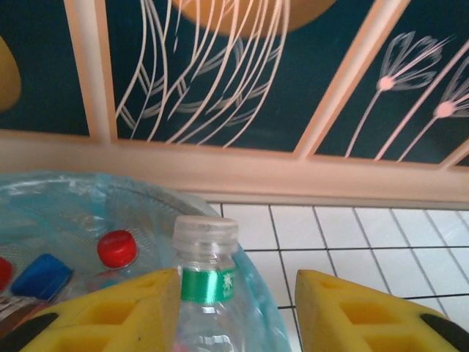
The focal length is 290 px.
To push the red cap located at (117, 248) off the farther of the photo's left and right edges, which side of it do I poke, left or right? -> left
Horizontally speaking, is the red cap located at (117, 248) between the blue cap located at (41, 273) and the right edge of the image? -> yes
